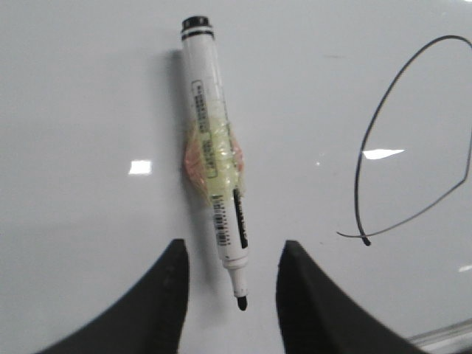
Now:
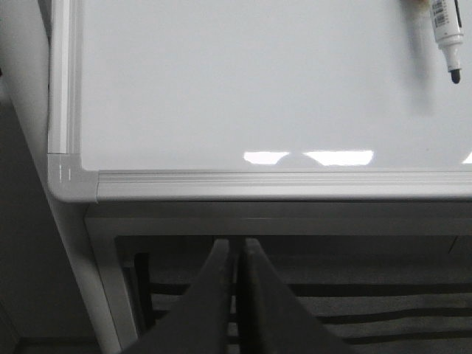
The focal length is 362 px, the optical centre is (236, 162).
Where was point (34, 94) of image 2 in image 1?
out of view
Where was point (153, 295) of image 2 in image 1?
out of view
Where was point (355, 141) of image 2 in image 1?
out of view
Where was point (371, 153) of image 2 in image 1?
out of view
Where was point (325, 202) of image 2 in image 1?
out of view
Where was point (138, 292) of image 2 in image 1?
out of view
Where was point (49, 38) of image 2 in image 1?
out of view
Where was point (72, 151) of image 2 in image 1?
out of view
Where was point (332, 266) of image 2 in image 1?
out of view
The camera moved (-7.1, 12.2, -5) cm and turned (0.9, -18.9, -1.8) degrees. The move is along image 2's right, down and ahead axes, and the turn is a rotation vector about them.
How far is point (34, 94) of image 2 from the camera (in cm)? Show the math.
Same point in image 1: out of view, so can't triangulate
Depth by eye ≈ 22.8 cm
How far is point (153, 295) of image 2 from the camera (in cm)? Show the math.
Same point in image 1: out of view, so can't triangulate
Depth by eye ≈ 35.8 cm
